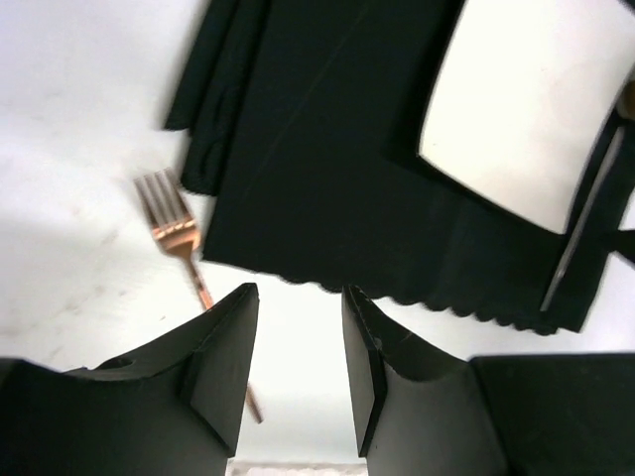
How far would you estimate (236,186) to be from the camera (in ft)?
0.839

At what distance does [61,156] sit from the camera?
0.709 ft

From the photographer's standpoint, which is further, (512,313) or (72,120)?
(512,313)

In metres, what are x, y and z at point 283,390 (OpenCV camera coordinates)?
(-0.031, 0.122, 0.322)

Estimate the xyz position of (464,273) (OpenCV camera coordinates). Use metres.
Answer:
(0.137, 0.028, 0.366)

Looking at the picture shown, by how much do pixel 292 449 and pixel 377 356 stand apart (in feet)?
1.014

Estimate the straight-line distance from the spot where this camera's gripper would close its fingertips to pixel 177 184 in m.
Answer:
0.139

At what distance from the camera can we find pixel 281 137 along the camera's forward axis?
10.29 inches

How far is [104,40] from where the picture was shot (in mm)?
211

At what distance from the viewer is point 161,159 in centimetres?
23.8

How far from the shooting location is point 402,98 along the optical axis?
29.4 cm

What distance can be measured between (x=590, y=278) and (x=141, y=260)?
466 mm

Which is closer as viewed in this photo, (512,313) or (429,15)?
(429,15)

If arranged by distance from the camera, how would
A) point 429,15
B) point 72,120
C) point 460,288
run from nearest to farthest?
point 72,120, point 429,15, point 460,288

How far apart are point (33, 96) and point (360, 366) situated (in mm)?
223

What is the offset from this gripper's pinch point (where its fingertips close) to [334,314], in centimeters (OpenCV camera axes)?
(1.8, 4.3, 17.4)

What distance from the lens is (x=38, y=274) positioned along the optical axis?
0.226 metres

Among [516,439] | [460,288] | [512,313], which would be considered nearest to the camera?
[516,439]

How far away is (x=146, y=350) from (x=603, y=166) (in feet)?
1.606

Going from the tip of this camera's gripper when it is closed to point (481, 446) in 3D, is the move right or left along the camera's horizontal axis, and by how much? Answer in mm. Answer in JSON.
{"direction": "right", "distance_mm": 21}

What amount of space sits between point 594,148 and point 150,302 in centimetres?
44.4

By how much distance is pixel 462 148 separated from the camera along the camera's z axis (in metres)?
0.307

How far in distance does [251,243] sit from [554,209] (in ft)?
0.965

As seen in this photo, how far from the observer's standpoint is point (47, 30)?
0.200 metres

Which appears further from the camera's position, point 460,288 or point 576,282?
point 576,282

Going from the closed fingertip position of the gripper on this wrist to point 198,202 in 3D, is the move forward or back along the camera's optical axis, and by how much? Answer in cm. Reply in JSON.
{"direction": "forward", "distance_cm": 10.6}

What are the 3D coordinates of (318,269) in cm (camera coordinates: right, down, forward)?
(-0.1, 2.0, 30.2)
